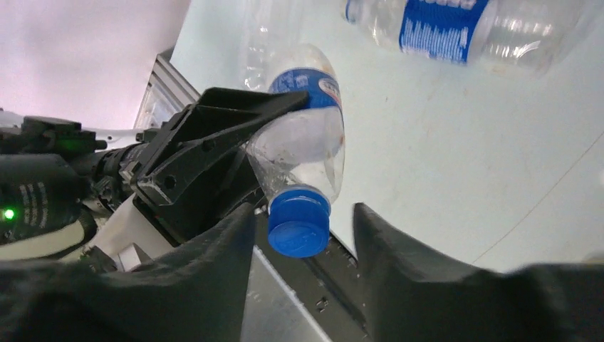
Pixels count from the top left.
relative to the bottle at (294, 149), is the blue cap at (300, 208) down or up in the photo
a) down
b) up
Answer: a)
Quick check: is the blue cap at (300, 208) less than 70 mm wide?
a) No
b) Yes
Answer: b)
